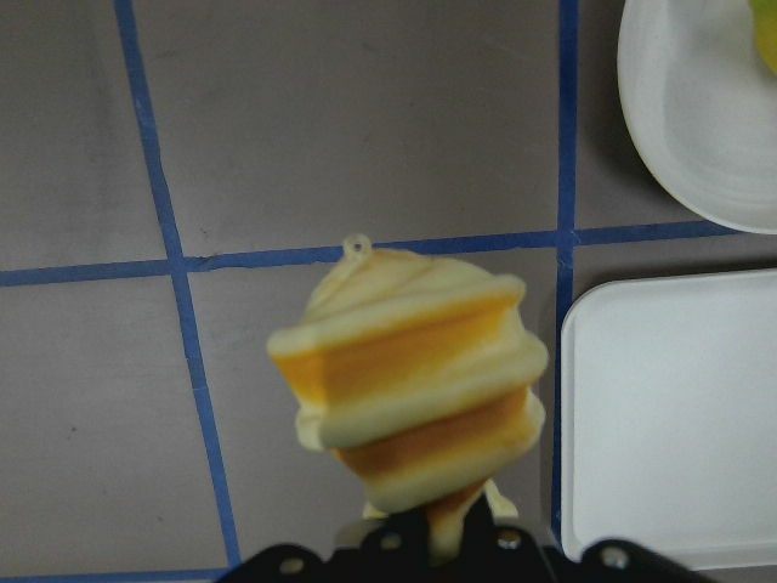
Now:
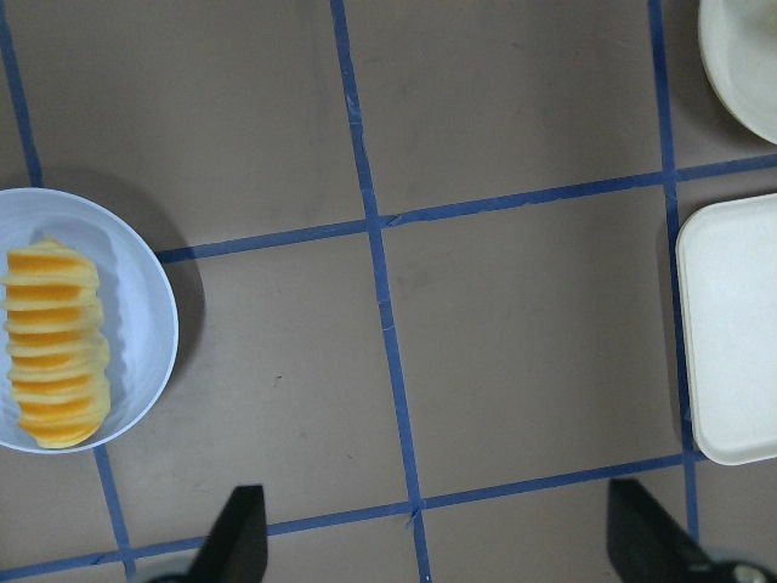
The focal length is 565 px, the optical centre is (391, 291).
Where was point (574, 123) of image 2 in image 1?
[442, 159]
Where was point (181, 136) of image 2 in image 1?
out of view
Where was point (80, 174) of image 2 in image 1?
out of view
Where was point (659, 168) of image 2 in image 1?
[553, 226]
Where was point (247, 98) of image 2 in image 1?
[6, 95]
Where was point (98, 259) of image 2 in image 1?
out of view
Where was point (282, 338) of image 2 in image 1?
[73, 387]
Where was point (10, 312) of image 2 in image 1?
out of view
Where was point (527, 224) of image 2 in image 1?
hidden
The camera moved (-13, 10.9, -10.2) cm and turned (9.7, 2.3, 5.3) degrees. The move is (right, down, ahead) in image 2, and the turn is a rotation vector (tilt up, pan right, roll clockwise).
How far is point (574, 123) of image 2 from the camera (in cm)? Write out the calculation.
Match in image 1: (442, 159)
Lens distortion: small
With the camera's turn undone = (442, 159) rotated by (-9.7, -2.3, -5.3) degrees = (410, 254)
Shift in x = 410 − 574 = -164 px
Pixels from centre = 410 − 391 = 19 px
Depth = (focal length × move right − pixels from centre × move ahead) / shift = (565 × (-13) − 19 × (-10.2)) / (-164) = (-7345 − (-193.8)) / (-164) = -7151.2 / (-164) = 43.6 cm
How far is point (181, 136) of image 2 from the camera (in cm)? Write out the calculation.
Match in image 1: out of view, so can't triangulate
Depth ≈ 42.5 cm
